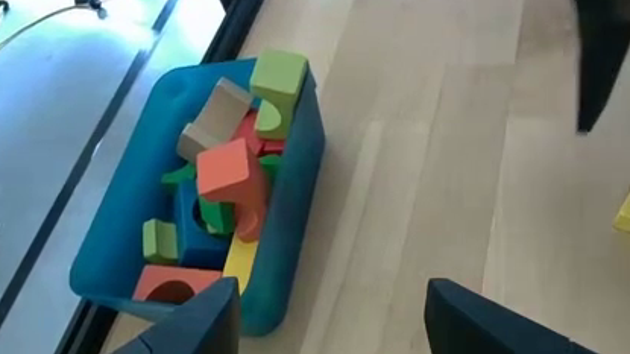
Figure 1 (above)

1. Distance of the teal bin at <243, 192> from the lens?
265 mm.
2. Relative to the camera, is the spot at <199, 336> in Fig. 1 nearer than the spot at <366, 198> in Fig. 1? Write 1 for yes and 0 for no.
1
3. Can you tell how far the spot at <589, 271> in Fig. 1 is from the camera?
268 mm.
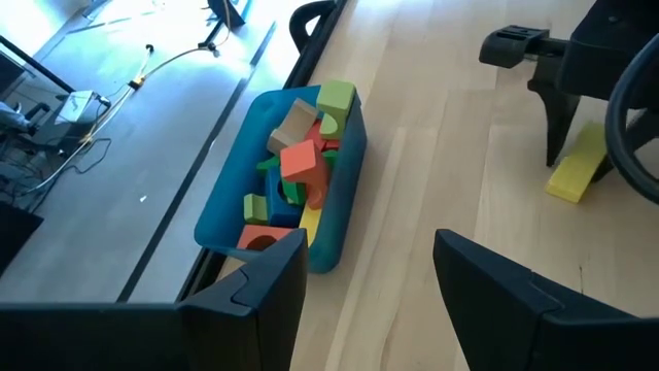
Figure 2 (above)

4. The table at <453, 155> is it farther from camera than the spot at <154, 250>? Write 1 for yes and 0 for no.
0
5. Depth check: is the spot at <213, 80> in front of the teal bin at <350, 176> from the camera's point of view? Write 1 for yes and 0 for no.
0
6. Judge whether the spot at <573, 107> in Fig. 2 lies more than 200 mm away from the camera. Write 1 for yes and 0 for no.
1
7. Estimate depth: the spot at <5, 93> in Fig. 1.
2365 mm.
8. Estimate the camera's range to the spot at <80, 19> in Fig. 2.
3824 mm.
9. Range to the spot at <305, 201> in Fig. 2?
313 mm.
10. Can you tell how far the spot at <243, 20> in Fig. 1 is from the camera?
487 mm.
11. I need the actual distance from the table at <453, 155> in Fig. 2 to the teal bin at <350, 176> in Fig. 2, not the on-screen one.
103 mm.
